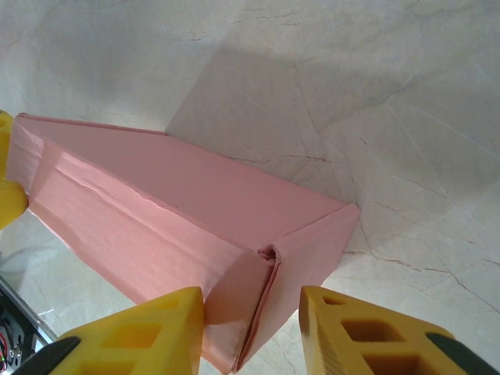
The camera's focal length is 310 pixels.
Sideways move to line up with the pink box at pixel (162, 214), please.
2.9 centimeters left
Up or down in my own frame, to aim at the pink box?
Up
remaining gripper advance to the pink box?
Around 1.8 centimeters
